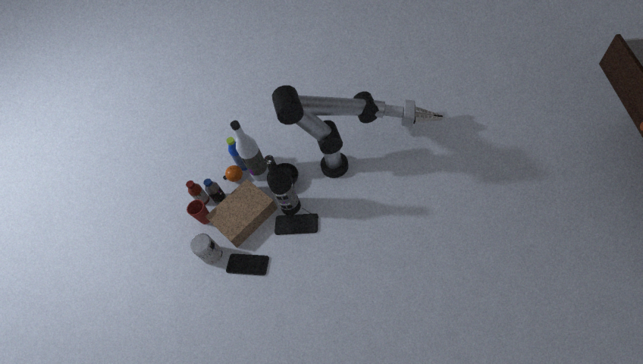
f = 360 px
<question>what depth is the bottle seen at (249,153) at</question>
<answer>It's 1.31 m away.</answer>
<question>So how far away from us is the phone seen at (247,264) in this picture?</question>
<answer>It's roughly 1.26 m from the lens.</answer>
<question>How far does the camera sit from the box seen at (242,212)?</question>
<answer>1.32 m or so.</answer>
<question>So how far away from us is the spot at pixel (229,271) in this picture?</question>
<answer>I'd say 1.26 m.</answer>
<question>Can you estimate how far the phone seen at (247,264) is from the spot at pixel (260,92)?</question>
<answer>That's roughly 0.88 m.</answer>
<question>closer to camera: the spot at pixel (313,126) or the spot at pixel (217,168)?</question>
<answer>Going with the spot at pixel (313,126).</answer>
